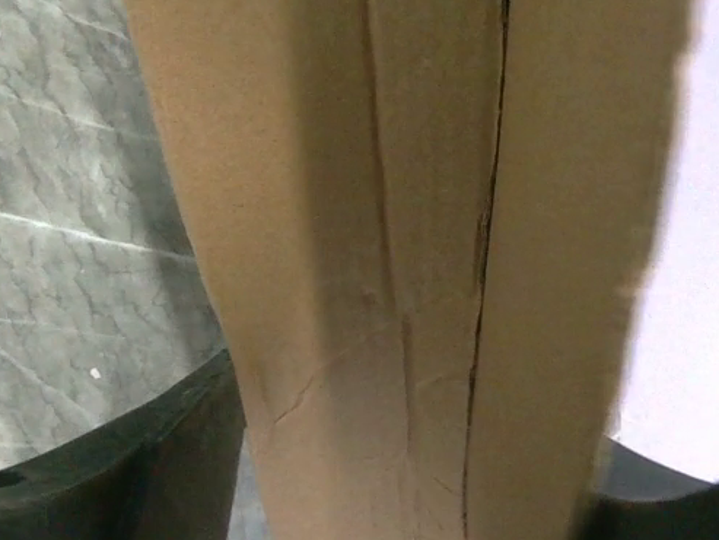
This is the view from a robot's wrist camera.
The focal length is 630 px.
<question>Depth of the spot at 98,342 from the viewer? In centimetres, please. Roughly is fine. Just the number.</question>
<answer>24</answer>
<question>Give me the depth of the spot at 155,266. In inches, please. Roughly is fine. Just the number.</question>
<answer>10</answer>
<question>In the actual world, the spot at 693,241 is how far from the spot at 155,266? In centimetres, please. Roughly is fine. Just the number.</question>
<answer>44</answer>
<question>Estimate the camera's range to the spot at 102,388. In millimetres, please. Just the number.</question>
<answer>237</answer>
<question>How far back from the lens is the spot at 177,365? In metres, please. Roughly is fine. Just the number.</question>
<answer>0.26</answer>
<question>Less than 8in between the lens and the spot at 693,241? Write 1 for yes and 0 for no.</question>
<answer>0</answer>
